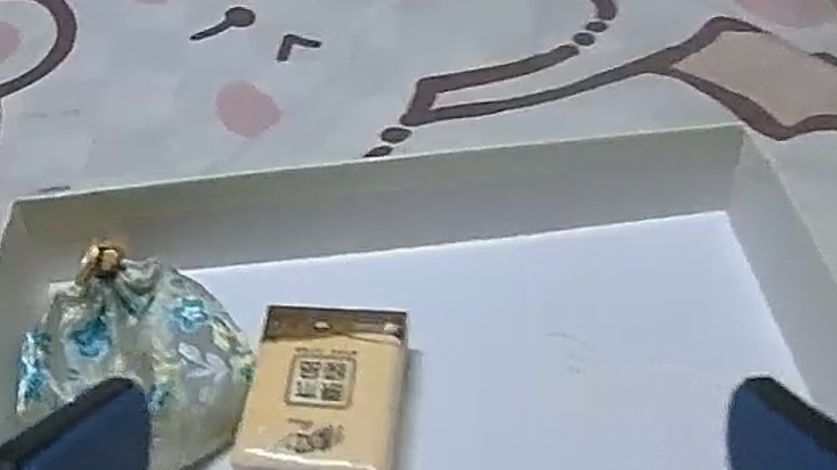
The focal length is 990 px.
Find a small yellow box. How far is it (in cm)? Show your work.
Position in the image: (327, 394)
Opposite edges: (246, 401), (400, 415)
Span in the image = sqrt((400 - 246)**2 + (415 - 401)**2) = 155 px
Physical span ~ 5.5 cm
Distance = focal length * physical span / span in the image = 990 * 5.5 / 155 = 35.1 cm
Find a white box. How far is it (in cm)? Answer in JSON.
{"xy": [593, 292], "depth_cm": 41.0}
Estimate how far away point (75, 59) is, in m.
0.52
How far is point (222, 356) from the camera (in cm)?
35.7
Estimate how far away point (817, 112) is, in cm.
47.2
